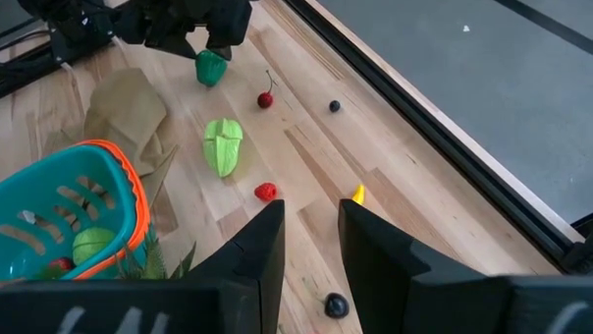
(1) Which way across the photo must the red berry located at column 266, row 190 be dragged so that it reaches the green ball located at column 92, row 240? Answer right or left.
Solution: left
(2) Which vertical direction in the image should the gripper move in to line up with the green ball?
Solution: down
